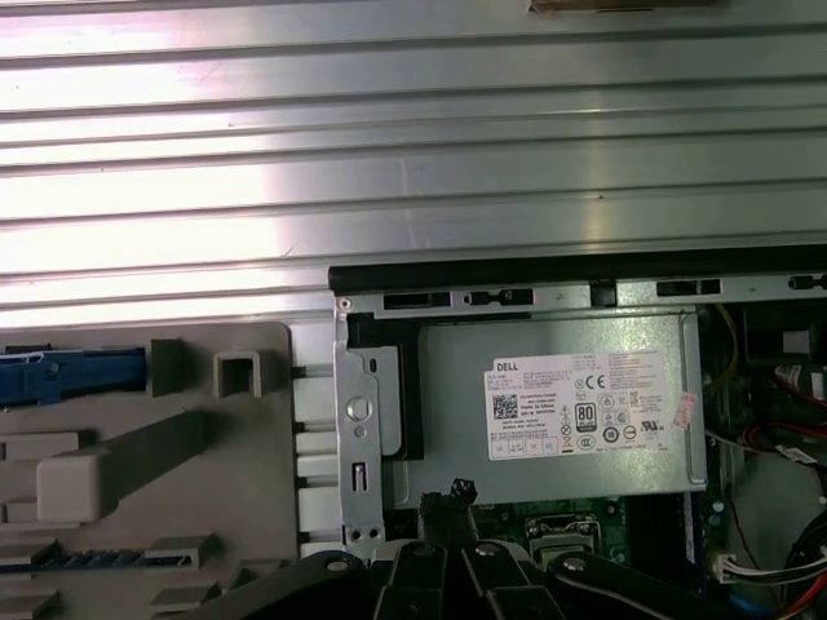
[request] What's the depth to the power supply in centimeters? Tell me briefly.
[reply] The power supply sits 21.6 cm from the camera.
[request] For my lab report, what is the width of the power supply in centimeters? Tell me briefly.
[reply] The power supply measures 7.6 cm across.
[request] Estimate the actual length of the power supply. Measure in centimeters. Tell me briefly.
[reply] The actual length of the power supply is close to 11.1 cm.
